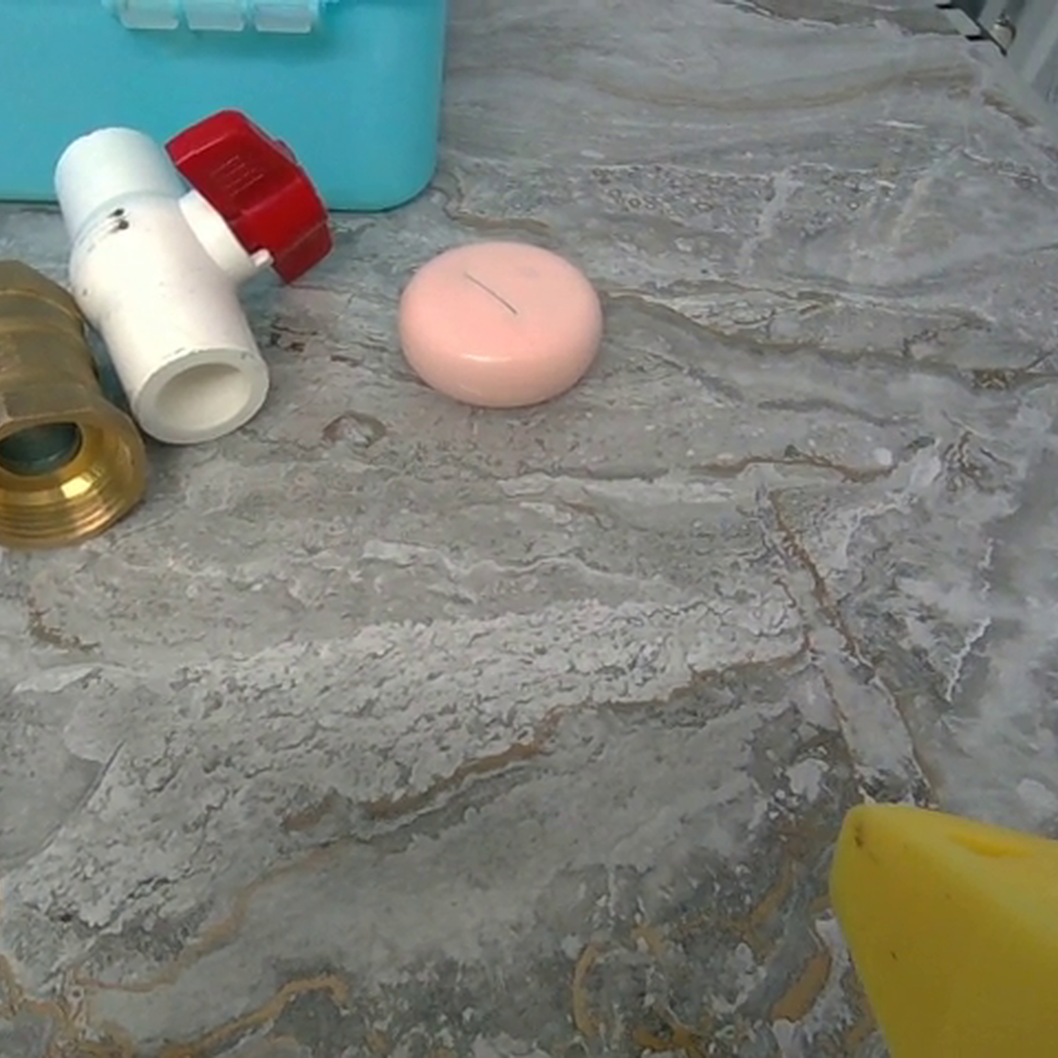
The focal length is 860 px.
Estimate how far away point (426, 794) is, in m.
0.154
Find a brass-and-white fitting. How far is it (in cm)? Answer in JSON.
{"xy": [76, 333], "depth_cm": 18.7}
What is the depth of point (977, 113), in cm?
29.1
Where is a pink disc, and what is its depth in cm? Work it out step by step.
Pixel: (501, 322)
Endpoints: (397, 324), (602, 324)
Apparent size = 602 - 397 = 205 px
Physical size ≈ 4.9 cm
Distance from the camera = focal length × physical size / apparent size = 860 × 4.9 / 205 = 20.6 cm
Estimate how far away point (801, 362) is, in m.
0.219
